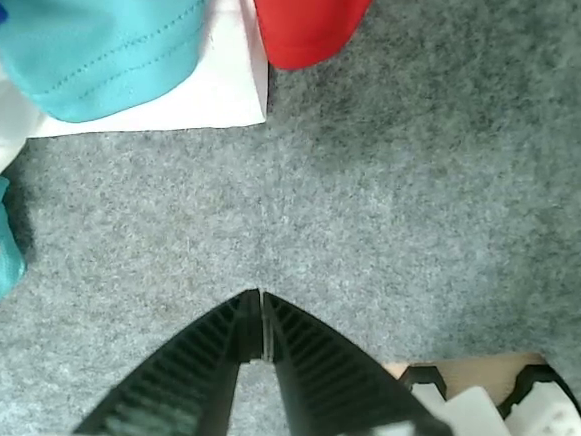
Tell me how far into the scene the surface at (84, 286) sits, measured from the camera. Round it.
Approx. 20 centimeters
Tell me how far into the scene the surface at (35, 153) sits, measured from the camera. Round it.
Approx. 18 centimeters
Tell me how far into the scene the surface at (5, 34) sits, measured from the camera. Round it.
Approx. 12 centimeters
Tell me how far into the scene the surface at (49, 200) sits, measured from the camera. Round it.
Approx. 19 centimeters
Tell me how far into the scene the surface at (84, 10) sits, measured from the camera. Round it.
Approx. 12 centimeters
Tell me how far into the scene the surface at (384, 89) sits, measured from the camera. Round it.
Approx. 17 centimeters
